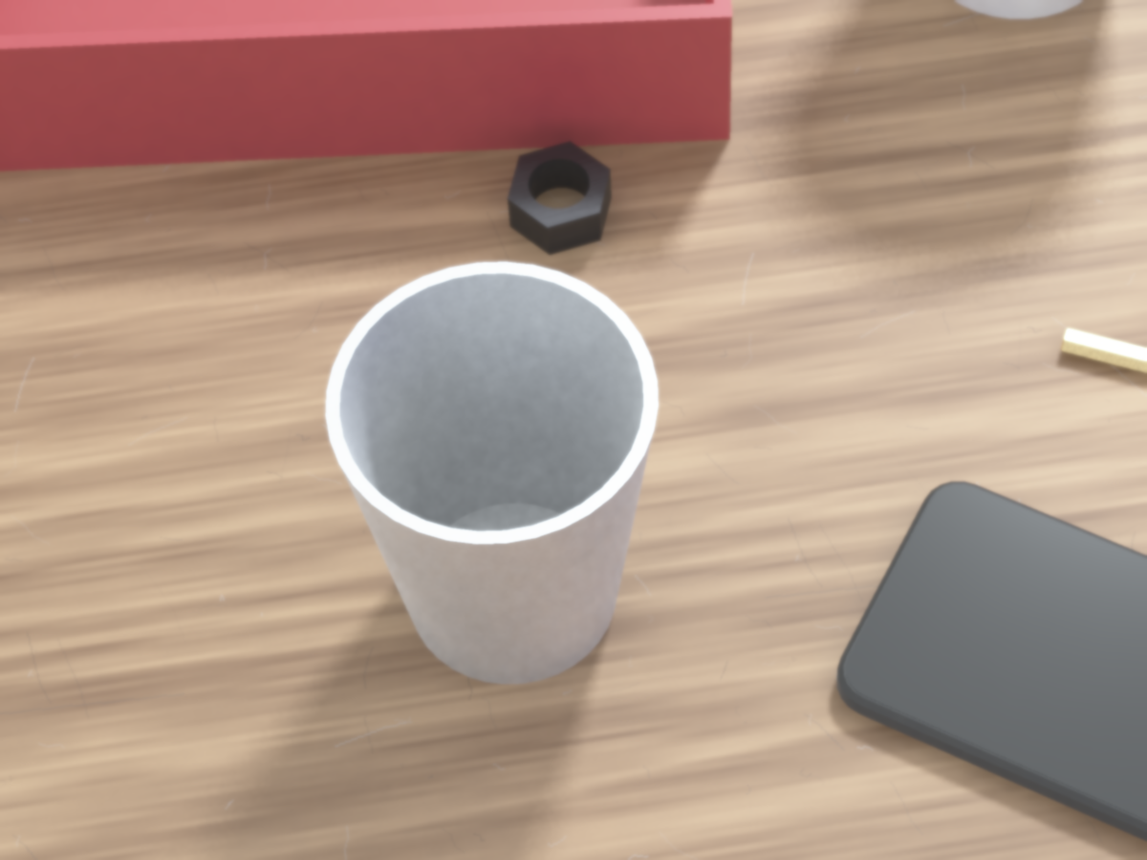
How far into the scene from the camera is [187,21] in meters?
0.857

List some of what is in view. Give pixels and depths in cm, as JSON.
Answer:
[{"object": "cup", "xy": [498, 449], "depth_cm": 75.0}]

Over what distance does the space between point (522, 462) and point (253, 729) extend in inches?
3.74

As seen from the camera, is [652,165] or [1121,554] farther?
[652,165]

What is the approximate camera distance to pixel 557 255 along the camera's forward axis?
0.813 meters

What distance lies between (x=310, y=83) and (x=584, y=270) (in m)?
0.090

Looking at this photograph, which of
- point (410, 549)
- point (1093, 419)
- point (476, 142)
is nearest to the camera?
point (410, 549)

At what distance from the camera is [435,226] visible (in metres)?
0.819

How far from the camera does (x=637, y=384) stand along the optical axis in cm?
68.8

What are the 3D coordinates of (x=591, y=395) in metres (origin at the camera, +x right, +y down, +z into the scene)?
(0.004, -0.008, 0.719)

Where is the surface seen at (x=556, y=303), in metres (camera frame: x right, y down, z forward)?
(-0.004, -0.030, 0.702)

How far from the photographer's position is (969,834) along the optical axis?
71.9cm

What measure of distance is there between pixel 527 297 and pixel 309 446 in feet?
0.345

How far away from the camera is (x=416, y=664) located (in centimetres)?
74.9

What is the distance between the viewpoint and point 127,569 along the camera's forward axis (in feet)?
2.513

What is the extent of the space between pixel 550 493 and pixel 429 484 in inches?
1.31

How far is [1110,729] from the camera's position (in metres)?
0.723

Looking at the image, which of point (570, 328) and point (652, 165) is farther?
point (652, 165)
